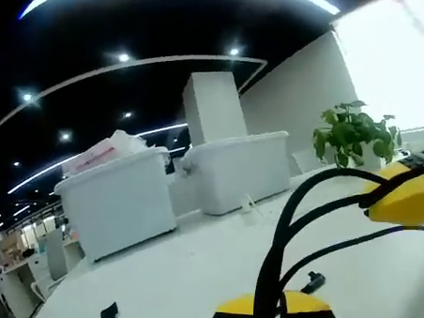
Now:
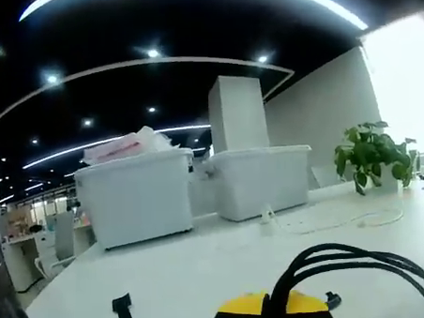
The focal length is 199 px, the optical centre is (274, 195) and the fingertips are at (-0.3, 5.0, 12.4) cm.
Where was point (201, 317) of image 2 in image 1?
out of view
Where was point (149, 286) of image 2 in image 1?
[136, 294]
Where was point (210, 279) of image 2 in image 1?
[193, 277]
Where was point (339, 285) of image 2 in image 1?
[323, 268]
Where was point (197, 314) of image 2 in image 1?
[181, 317]
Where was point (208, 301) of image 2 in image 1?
[195, 304]
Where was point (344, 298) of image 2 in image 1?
[328, 277]
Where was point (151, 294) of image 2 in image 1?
[138, 302]
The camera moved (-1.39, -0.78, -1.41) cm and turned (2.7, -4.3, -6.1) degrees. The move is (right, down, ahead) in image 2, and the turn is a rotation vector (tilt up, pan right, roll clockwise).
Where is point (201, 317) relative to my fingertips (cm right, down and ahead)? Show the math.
Match in image 1: out of view, so can't triangulate
Depth by eye ≈ 18.4 cm
Right of the camera ≈ -8.4 cm
Down from the camera ≈ 13.9 cm
From the fingertips = (right, down, depth) - fingertips = (-8.4, 13.9, 18.4) - (-0.3, 5.0, 12.4) = (-8.1, 8.9, 6.0) cm
Would the fingertips close on that exact spot? no
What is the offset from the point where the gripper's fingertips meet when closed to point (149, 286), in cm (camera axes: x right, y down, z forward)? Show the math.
Match in image 1: (136, 294)
Lens distortion: too large to triangulate
Depth by eye ≈ 25.7 cm
Right of the camera ≈ -20.9 cm
Down from the camera ≈ 15.1 cm
From the fingertips = (right, down, depth) - fingertips = (-20.9, 15.1, 25.7) - (-0.3, 5.0, 12.4) = (-20.6, 10.1, 13.3) cm
Would the fingertips close on that exact spot? no
